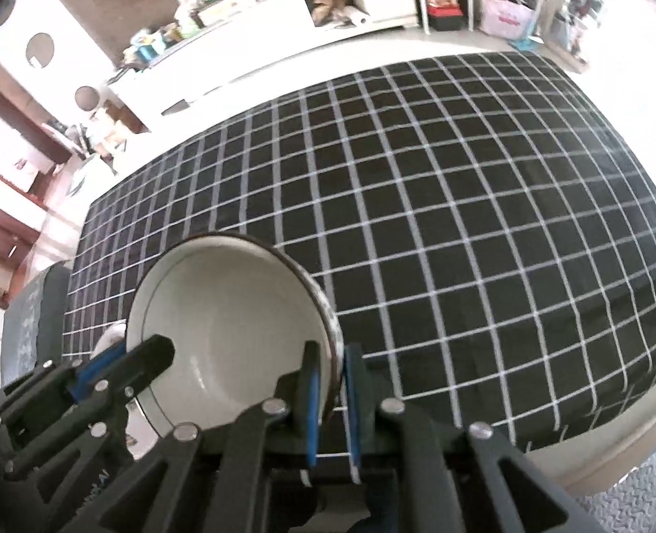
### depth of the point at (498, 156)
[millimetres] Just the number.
301

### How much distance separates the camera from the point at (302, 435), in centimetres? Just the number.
6.9

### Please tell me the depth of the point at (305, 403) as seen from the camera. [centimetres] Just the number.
7.9

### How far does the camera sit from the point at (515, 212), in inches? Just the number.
10.7

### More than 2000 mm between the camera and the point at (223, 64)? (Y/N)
N

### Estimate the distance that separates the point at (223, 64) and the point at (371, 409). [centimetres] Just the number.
172.5

